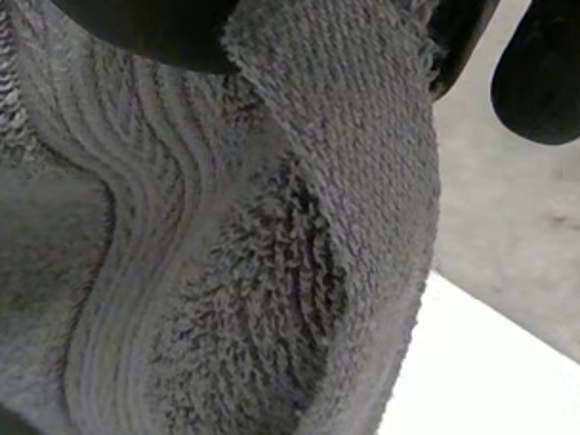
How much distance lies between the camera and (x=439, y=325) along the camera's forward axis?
63.5 cm

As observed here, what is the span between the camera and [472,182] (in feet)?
2.339

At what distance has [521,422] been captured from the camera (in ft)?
1.816

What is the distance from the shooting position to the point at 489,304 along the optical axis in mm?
733
